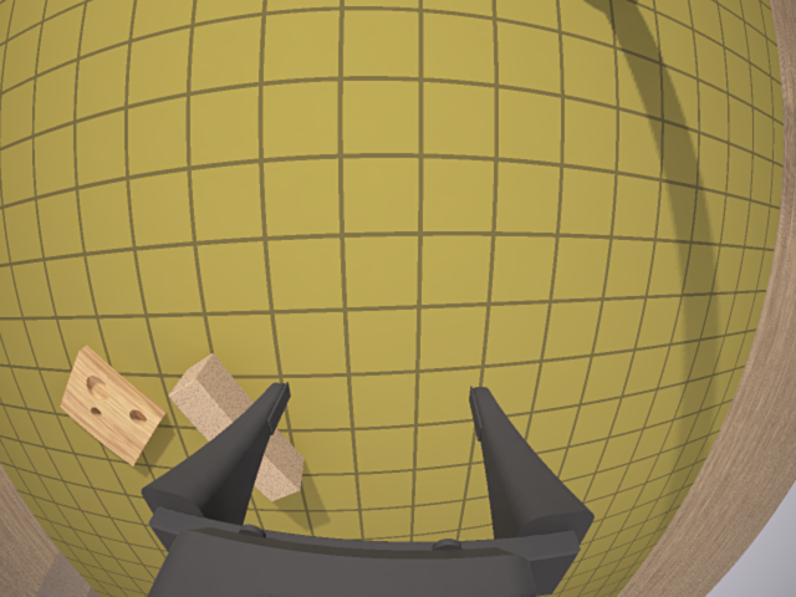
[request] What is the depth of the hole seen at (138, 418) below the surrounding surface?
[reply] Approximately 10 mm.
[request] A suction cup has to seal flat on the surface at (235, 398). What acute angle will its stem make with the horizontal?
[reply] Approximately 0 degrees.
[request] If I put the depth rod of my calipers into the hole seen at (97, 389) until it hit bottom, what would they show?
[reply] Approximately 5 mm.
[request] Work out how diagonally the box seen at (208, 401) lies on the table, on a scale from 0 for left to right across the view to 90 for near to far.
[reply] Approximately 61 degrees.
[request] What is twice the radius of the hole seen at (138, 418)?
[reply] Approximately 19 mm.
